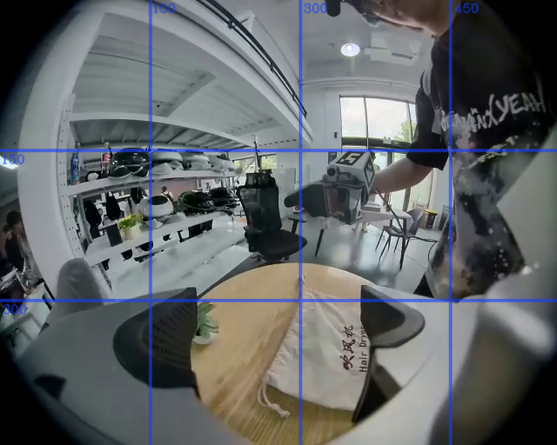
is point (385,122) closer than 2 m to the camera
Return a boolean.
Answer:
false
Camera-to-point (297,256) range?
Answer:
around 1.86 m
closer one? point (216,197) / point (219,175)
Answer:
point (219,175)
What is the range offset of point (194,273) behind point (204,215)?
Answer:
around 0.40 m
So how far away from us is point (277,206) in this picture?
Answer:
around 1.60 m
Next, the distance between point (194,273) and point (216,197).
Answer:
around 1.11 m
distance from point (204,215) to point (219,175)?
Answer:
around 0.44 m
